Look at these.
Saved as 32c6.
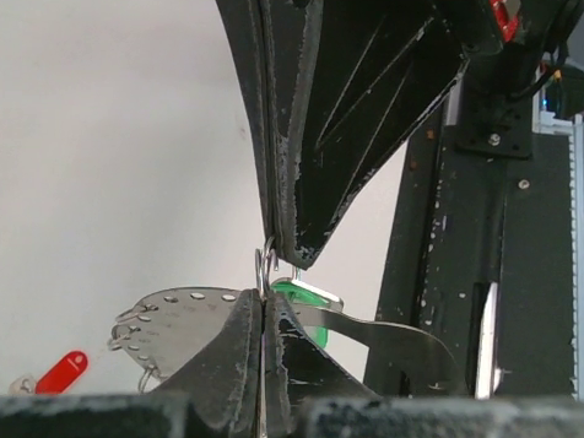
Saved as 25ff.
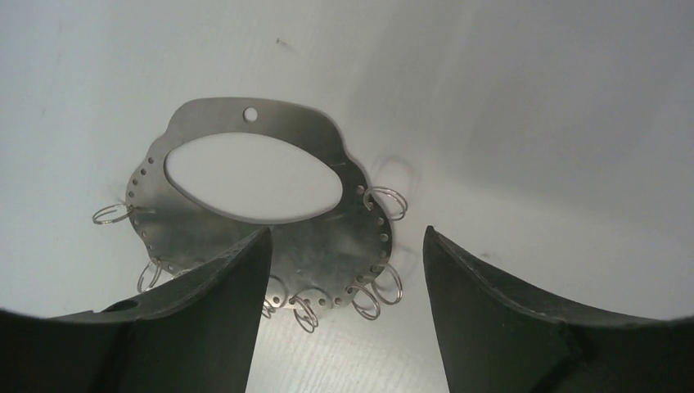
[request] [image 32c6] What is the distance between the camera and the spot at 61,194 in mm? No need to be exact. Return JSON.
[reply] {"estimate_mm": 522}
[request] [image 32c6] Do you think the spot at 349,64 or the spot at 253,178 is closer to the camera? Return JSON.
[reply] {"estimate": "spot at 349,64"}
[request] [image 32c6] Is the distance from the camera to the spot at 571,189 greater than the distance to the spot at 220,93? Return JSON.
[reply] {"estimate": false}
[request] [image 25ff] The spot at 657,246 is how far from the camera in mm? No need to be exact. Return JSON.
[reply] {"estimate_mm": 156}
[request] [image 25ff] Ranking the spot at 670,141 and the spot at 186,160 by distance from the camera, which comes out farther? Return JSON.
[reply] {"estimate": "spot at 186,160"}
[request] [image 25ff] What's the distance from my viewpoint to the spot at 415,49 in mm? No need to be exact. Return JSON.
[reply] {"estimate_mm": 169}
